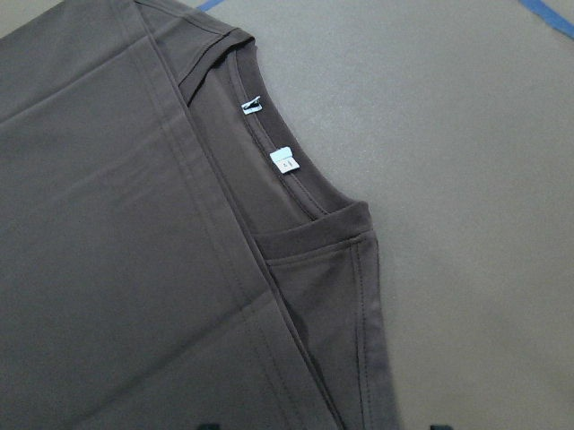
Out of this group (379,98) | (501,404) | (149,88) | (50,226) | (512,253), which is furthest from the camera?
(149,88)

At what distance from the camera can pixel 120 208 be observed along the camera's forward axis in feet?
0.932

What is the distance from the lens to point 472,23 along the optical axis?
273mm

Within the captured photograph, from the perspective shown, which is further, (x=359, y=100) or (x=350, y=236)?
(x=359, y=100)

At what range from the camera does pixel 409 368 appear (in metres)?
0.198

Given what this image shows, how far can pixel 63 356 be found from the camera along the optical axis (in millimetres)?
248

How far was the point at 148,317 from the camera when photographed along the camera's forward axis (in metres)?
0.244

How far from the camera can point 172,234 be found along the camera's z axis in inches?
10.38

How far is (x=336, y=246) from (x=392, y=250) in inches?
1.18

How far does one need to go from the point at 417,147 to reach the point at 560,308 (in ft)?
0.366

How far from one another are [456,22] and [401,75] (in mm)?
54

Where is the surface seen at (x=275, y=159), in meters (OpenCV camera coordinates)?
(-0.008, -0.034, 0.265)

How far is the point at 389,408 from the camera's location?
0.630 feet

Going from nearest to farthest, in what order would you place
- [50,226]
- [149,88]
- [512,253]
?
[512,253] → [50,226] → [149,88]

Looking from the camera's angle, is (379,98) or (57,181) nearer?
(379,98)

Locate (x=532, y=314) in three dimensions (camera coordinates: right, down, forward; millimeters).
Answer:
(114, 48, 194)

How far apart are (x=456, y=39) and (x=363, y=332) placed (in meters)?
0.199

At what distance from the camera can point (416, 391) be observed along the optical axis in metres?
0.193

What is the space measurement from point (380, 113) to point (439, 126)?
0.037m

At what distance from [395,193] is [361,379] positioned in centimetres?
10.3

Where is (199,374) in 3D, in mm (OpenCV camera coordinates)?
(-47, 86, 221)

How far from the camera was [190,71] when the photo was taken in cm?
32.4

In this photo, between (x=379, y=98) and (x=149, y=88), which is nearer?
(x=379, y=98)
